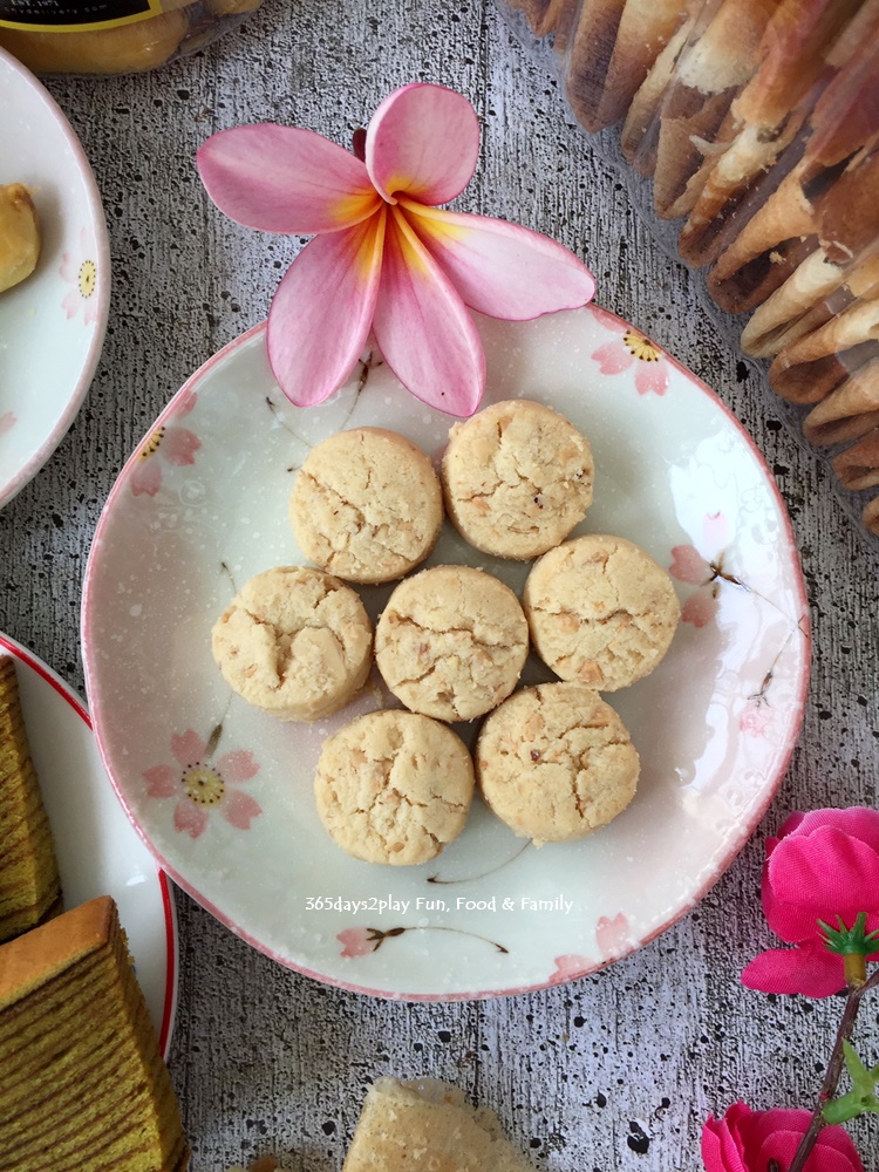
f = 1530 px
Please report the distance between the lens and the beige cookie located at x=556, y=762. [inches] 12.7 in or so.
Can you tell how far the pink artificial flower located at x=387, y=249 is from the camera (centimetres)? I'd say 32.8 cm.
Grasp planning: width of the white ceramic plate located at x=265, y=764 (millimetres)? It measures about 157 mm.
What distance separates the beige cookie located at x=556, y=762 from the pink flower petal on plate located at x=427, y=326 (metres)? Best guess: 0.097 m.
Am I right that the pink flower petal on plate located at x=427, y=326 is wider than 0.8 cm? Yep
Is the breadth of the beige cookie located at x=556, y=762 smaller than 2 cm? Nope
